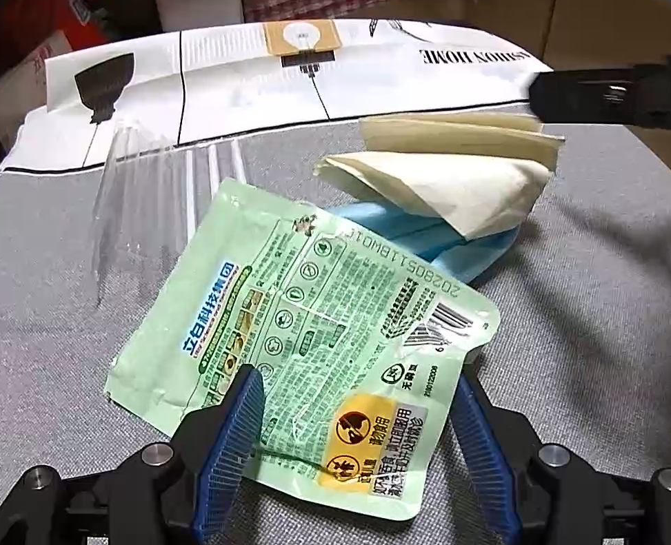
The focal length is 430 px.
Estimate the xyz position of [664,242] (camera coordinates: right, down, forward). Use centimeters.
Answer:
(17.6, -1.5, 17.8)

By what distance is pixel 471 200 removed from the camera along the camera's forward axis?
0.149 m

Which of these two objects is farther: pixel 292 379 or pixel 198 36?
pixel 198 36

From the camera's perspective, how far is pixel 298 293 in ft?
0.480

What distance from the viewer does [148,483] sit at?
0.222 ft

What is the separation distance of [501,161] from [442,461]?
11.5cm

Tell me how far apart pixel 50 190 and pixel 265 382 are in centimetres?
19.3

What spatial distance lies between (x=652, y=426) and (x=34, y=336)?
26.0cm

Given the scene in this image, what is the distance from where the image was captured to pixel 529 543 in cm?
5.9

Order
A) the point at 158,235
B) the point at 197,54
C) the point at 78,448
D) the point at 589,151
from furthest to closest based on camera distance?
the point at 197,54 > the point at 589,151 > the point at 158,235 > the point at 78,448

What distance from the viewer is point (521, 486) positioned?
0.068 metres

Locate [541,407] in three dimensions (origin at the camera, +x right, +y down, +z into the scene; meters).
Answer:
(0.074, 0.049, 0.135)

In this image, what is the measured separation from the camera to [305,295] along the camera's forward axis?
0.145m

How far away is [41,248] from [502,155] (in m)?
0.227

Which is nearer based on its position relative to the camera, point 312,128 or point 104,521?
point 104,521

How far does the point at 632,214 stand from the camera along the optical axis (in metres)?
0.191

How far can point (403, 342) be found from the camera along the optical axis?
131 mm

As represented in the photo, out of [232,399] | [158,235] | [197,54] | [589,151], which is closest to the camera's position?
[232,399]

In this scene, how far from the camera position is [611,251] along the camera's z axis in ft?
0.585

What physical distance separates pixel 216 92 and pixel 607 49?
67.4cm

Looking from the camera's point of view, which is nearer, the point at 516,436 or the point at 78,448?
the point at 516,436

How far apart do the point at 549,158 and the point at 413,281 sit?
80mm

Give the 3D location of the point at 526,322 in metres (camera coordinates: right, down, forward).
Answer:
(0.077, 0.020, 0.158)
